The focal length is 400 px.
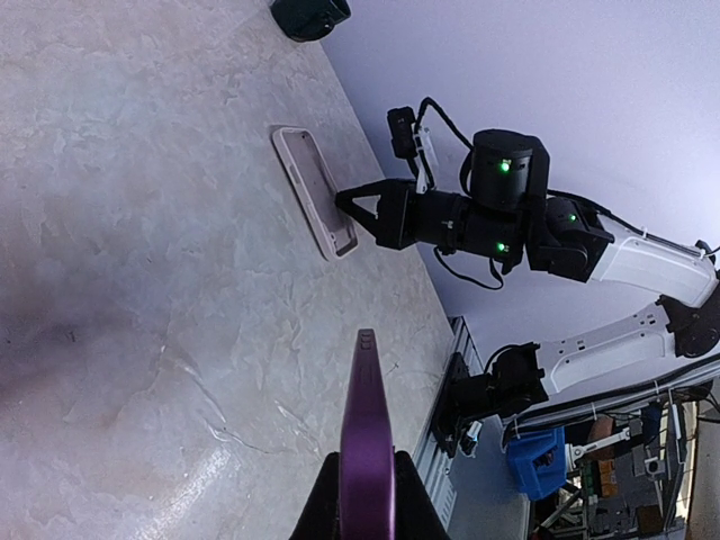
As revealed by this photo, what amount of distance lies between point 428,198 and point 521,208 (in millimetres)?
93

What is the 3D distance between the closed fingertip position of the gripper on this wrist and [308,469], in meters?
0.22

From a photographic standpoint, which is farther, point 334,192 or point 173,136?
point 334,192

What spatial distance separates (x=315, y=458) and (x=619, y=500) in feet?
13.28

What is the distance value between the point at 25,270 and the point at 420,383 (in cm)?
46.4

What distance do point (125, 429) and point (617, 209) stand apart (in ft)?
2.40

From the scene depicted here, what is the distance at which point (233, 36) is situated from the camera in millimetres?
381

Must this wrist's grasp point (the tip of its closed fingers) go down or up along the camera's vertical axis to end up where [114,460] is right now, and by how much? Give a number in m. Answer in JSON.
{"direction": "down", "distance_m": 0.049}

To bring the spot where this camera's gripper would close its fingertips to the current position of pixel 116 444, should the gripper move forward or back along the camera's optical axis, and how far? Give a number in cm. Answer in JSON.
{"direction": "forward", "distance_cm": 7.4}

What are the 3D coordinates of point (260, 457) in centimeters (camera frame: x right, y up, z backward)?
(-7.0, -13.1, -25.2)

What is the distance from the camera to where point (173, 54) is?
29.2 cm

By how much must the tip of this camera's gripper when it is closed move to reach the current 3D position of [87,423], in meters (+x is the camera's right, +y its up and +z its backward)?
(-0.141, -0.027, -0.065)

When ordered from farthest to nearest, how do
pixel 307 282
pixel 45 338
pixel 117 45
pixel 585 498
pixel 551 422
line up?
1. pixel 585 498
2. pixel 551 422
3. pixel 307 282
4. pixel 117 45
5. pixel 45 338

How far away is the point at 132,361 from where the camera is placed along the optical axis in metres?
0.20

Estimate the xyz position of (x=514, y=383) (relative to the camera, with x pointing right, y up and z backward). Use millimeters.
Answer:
(211, -155, -506)

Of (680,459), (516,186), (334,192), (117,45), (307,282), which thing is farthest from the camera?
(680,459)

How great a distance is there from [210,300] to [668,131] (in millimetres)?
713

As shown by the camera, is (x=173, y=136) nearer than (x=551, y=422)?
Yes

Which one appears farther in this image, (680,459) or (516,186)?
(680,459)

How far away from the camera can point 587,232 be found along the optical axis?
0.33 meters

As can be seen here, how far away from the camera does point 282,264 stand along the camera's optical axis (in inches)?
13.62

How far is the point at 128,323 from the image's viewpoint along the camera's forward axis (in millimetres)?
201

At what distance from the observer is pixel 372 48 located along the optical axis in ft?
2.10

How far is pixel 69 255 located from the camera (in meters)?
0.18

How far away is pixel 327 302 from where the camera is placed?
388 millimetres

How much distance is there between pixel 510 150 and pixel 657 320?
33.6 cm

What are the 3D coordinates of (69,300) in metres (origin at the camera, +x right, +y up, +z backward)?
(-0.155, -0.016, -0.172)
